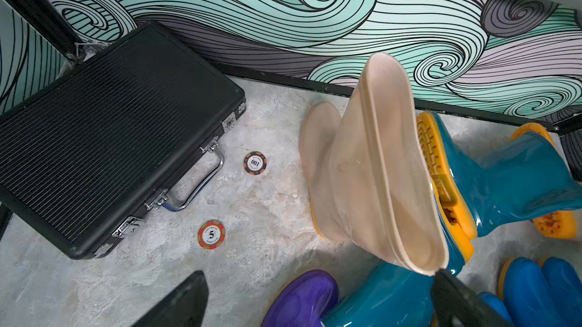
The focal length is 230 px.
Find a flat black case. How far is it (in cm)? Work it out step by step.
Location: (112, 135)
Edges: (71, 71), (159, 206)
Span in the image = sqrt((159 - 71)^2 + (206 - 71)^2) = 161 px
Actual span: about 23.0 cm
Distance from the camera = focal length * actual span / span in the image = 230 * 23.0 / 161 = 32.9 cm
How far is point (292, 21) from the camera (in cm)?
40.3
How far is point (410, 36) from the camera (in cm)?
42.8
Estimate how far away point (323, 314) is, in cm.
31.5
